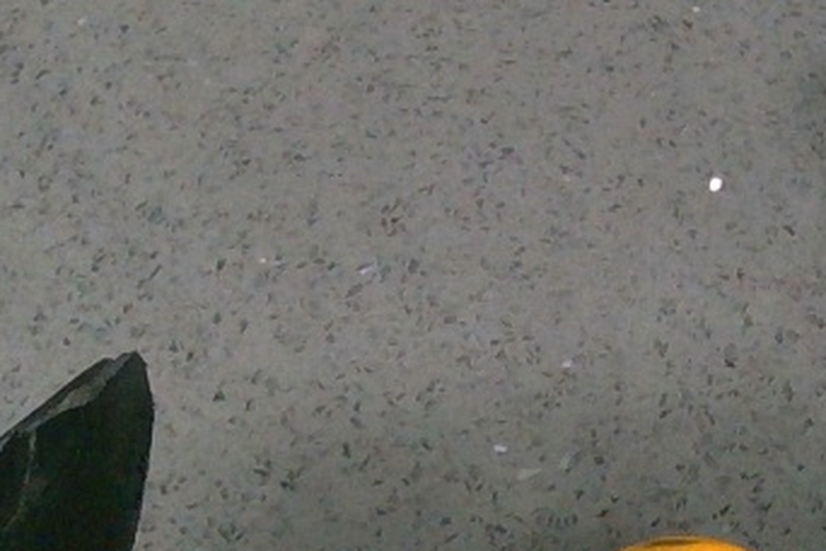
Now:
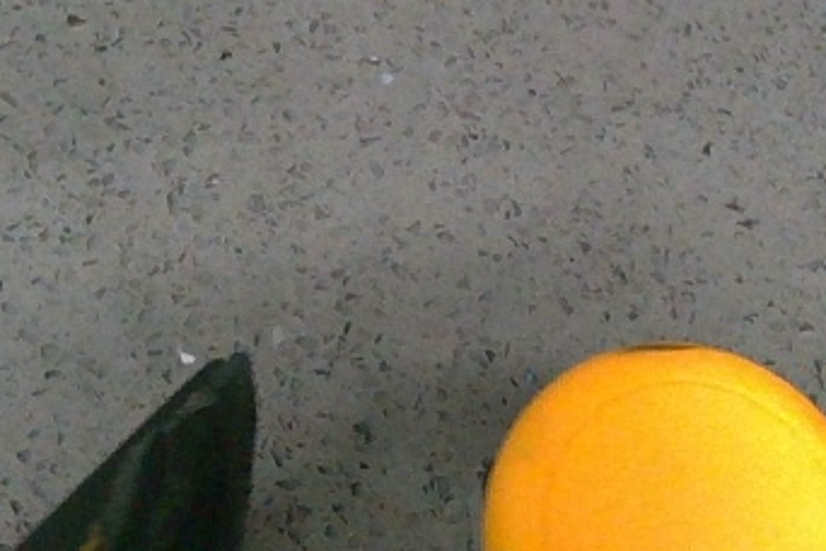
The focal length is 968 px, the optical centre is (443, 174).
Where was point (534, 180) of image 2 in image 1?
out of view
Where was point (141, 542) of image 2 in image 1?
on the gripper
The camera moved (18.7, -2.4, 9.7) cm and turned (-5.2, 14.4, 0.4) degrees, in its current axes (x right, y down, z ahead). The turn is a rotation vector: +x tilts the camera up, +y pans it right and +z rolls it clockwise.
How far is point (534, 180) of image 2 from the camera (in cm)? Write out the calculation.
Match in image 1: out of view, so can't triangulate
Depth: about 19.3 cm
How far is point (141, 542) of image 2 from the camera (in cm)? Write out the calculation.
Match in image 1: it moves with the camera, so can't triangulate
Depth: about 7.2 cm
